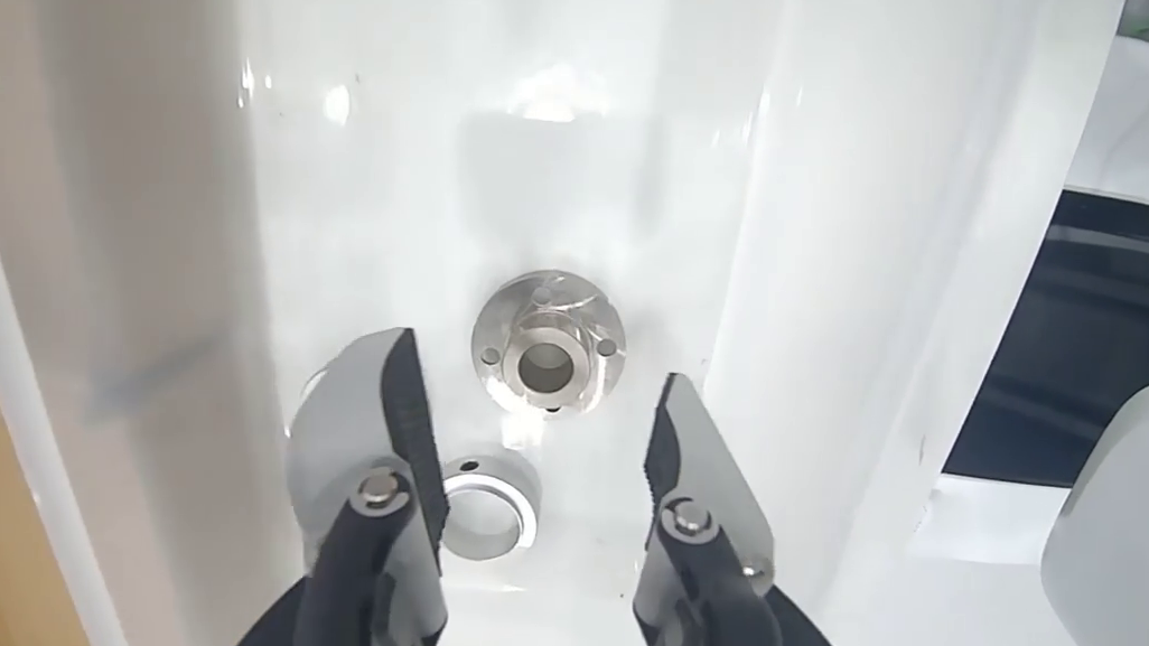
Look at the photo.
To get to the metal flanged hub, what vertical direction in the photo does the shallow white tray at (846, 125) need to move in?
down
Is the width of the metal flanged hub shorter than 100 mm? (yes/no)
Yes
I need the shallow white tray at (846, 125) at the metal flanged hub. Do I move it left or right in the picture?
left
